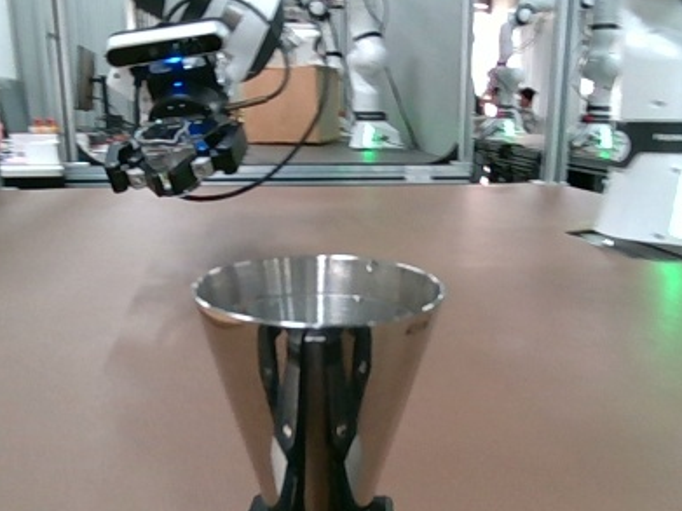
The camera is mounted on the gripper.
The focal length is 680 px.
Quick one: depth of the spot at pixel (457, 124)? Reply in plain English.
Answer:
Depth: 2164mm.
For this image, determine the depth of the spot at pixel (156, 60). Reply in plain English.
Answer:
Estimated at 598mm.
Say whether the steel cup at pixel (318, 381) is located less than 80mm from the camera that shot this.
Answer:
nope
Would you say the spot at pixel (218, 464) is behind the spot at pixel (665, 379), depth-wise, from the camera's view?
Answer:
nope
Depth comparison between the spot at pixel (4, 395) and the spot at pixel (201, 269): which is farther? Reply in plain English.
Answer:
The spot at pixel (201, 269), it's more distant.
